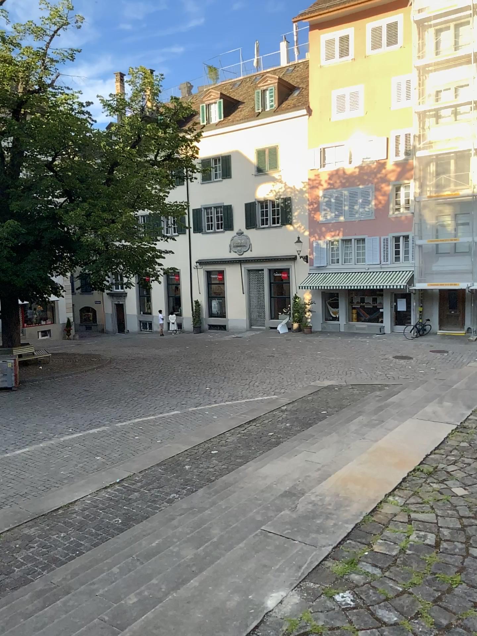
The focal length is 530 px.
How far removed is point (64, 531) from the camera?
4.77m

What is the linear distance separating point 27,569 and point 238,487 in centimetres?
167

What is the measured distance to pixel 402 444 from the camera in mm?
3404

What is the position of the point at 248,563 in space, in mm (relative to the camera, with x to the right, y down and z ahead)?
(45, 1036, 2166)

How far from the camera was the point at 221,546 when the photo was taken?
2.50 m

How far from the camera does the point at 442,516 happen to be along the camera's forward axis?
2.54 m

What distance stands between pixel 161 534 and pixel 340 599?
5.65 feet

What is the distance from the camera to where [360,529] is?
2428mm

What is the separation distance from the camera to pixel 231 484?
13.7 feet

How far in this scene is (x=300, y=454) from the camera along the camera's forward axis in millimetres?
4340

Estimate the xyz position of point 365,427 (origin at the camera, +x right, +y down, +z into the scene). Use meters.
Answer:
(1.06, 0.96, 4.38)

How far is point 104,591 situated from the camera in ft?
8.16

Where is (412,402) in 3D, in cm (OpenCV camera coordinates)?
(151, 79, 455)

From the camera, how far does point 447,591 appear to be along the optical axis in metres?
1.99
